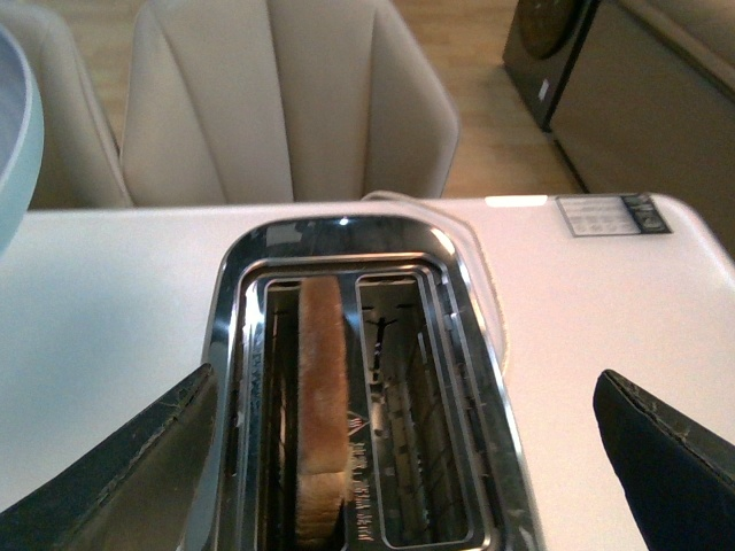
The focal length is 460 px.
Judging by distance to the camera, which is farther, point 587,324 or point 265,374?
point 587,324

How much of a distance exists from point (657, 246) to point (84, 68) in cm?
75.2

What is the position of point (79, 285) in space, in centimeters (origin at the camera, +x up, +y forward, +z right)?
(-0.5, 49.6, -31.5)

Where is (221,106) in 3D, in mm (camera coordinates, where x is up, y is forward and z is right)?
(256, 666, -214)

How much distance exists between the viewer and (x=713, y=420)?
43.9 centimetres

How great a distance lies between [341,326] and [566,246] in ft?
1.439

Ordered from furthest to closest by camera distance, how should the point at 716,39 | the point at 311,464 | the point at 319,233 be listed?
the point at 716,39 → the point at 319,233 → the point at 311,464

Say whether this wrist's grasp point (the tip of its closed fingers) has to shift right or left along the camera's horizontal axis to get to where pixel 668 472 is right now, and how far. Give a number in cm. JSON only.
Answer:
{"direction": "right", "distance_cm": 4.4}

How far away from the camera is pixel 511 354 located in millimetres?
468

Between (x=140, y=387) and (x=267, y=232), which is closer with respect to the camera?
(x=267, y=232)

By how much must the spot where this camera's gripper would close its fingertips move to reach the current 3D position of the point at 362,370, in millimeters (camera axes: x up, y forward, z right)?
(-23, 132, -10)

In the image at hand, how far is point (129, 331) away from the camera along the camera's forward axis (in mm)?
465

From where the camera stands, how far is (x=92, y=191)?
23.08 inches

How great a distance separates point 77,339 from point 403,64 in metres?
0.562

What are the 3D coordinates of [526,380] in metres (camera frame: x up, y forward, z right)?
(-0.099, 0.452, 0.158)

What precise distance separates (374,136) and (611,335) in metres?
0.472

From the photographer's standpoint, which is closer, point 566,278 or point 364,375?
point 364,375

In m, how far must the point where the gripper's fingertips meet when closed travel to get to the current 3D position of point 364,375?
0.133

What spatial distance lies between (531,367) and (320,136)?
499 mm

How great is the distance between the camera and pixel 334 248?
0.279 m

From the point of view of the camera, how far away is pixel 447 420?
0.740 ft

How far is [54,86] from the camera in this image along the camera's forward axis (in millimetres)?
550

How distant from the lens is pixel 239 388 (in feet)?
0.757

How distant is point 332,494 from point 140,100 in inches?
23.04

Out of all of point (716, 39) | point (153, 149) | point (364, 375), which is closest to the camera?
point (364, 375)

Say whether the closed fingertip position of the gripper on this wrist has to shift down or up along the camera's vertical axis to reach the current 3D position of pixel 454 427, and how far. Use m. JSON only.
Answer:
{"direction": "down", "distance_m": 0.049}

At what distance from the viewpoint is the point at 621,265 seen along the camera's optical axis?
0.547 metres
